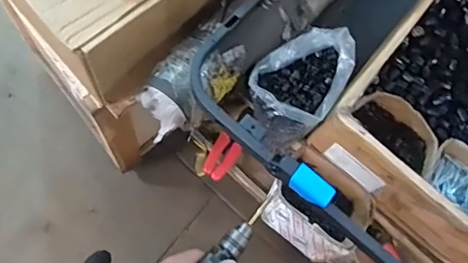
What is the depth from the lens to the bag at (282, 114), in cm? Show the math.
Edge pixels: (253, 113), (355, 45)
Actual size across the line of sight ≈ 21.5 cm
Size in pixels = √((355 - 253)² + (113 - 45)²) = 123 px
Focal length ≈ 480 px
Distance from the camera = focal length × actual size / size in pixels = 480 × 21.5 / 123 = 83.9 cm
